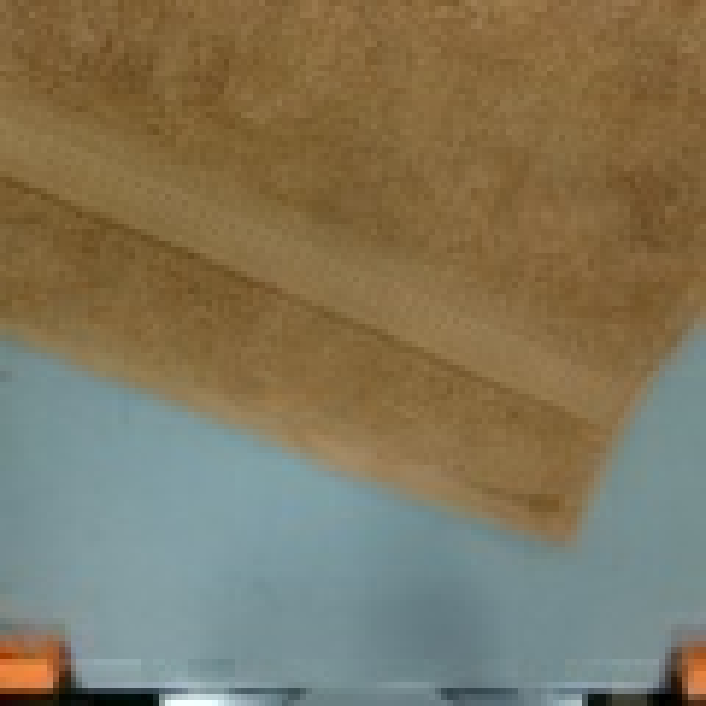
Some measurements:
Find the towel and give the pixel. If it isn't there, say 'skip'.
x=355, y=191

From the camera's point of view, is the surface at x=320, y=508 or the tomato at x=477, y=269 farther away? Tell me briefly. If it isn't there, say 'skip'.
skip

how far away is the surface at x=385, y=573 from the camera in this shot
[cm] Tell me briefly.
It's roughly 37.8 cm from the lens.

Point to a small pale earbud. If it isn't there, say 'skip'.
skip

